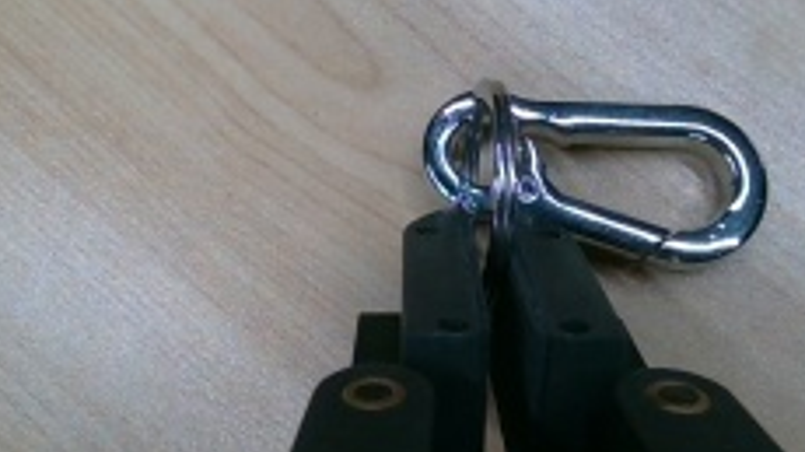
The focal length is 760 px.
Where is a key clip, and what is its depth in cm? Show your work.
Position in the image: (488, 117)
Endpoints: (426, 153), (763, 196)
Apparent span = sqrt((763 - 426)^2 + (196 - 153)^2) = 340 px
True span ≈ 4.8 cm
Distance = focal length * true span / apparent span = 760 * 4.8 / 340 = 10.7 cm
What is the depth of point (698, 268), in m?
0.111
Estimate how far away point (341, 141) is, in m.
0.118
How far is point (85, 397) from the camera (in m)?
0.117
